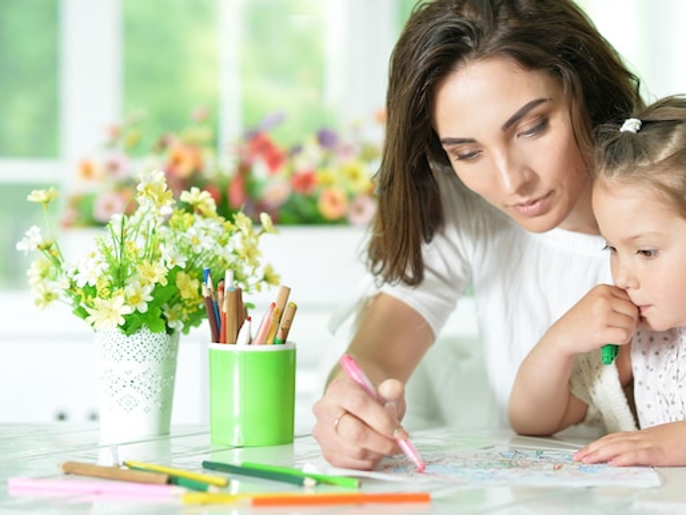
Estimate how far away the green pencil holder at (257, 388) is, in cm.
198.4
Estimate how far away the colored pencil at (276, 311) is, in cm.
198.7
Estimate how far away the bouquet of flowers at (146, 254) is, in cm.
204.9
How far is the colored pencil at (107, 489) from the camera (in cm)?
171.9
